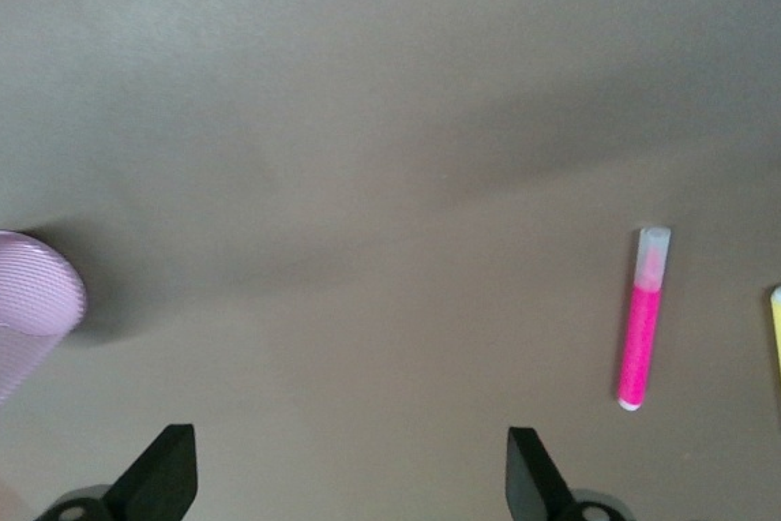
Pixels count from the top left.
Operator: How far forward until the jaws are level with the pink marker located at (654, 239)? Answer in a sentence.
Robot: Along the gripper's pointing direction, the pink marker located at (654, 239) lies ahead of the fingertips by 0.140 metres.
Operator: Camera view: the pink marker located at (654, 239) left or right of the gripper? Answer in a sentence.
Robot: The side of the gripper that the pink marker located at (654, 239) is on is the right.
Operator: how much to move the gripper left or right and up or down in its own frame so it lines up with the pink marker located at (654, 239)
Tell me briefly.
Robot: It's 0.163 metres to the right and 0.062 metres up.
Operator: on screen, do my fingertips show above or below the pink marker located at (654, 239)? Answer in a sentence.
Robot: The fingertips appear below the pink marker located at (654, 239) in the image.
